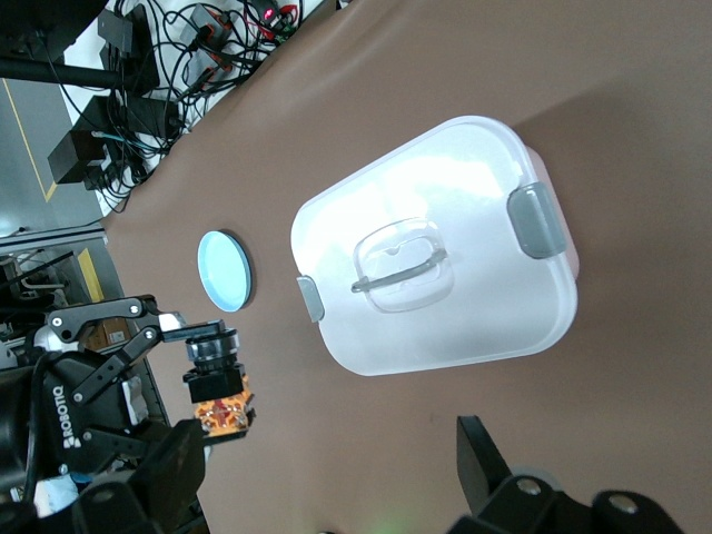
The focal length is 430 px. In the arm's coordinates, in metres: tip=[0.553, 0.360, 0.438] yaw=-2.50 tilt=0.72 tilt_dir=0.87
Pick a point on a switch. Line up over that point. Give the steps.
Switch: pixel (223, 399)
Where the gripper would land: (558, 267)
Gap right in the image: about -0.146 m
Gap up in the image: about -0.069 m
Image right, in the arm's axes = (cos(yaw), sin(yaw)) = (cos(-2.50), sin(-2.50)) = (-0.801, -0.598)
Image up, in the arm's axes = (-sin(yaw), cos(yaw)) = (0.598, -0.801)
Move = gap right * image right + gap up * image up = -0.146 * (-0.801, -0.598) + (-0.069) * (0.598, -0.801) = (0.076, 0.143) m
New position = tip + move = (0.553, 0.360) + (0.076, 0.143) = (0.629, 0.503) m
Length of the move = sqrt(0.076^2 + 0.143^2) = 0.162 m
Lined up already (within 0.02 m)? 0.162 >= 0.02, so no
